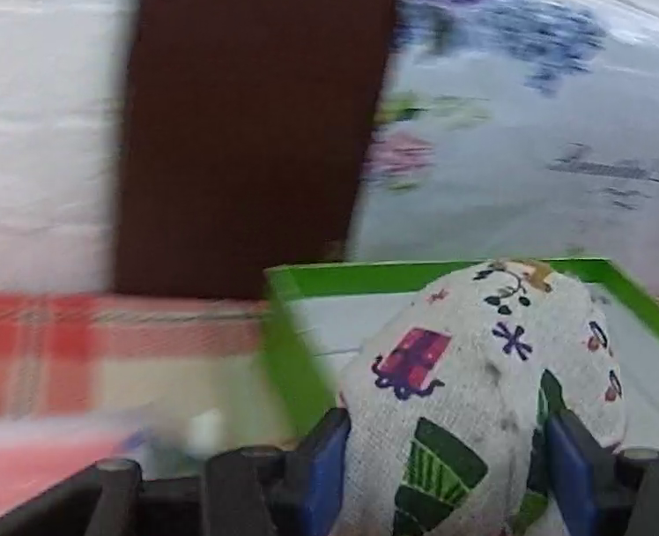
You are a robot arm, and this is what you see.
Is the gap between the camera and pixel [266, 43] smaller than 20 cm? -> No
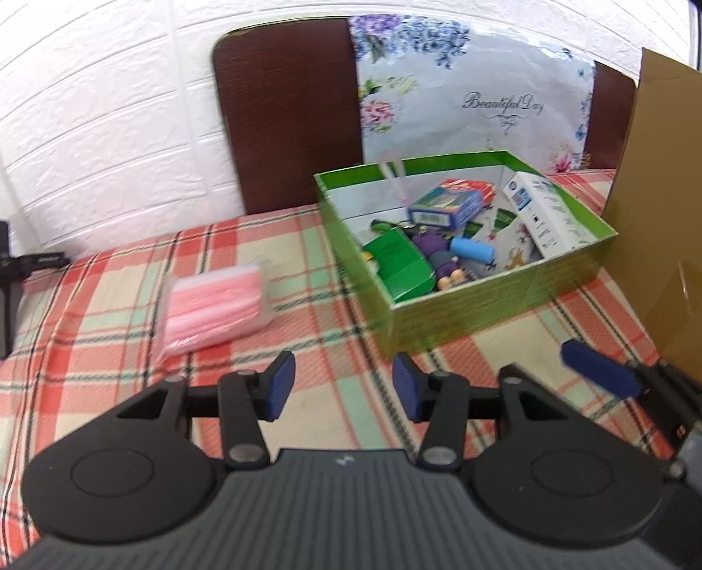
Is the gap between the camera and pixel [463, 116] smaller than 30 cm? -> No
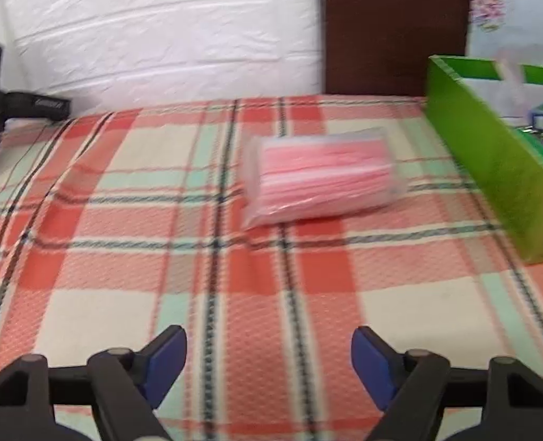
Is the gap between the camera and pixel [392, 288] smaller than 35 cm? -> Yes
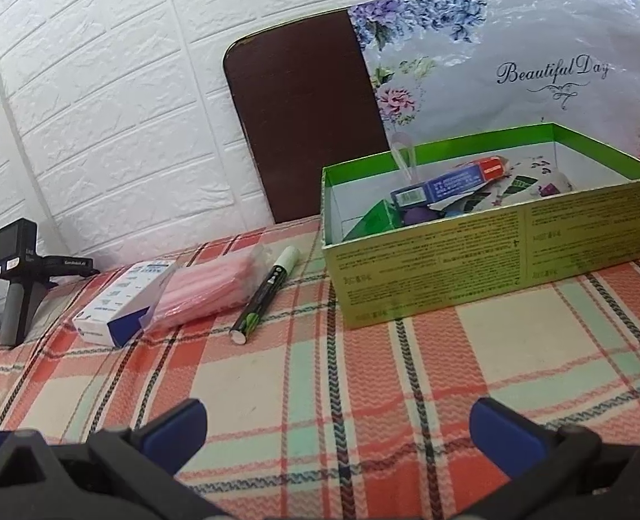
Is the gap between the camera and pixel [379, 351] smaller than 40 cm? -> Yes
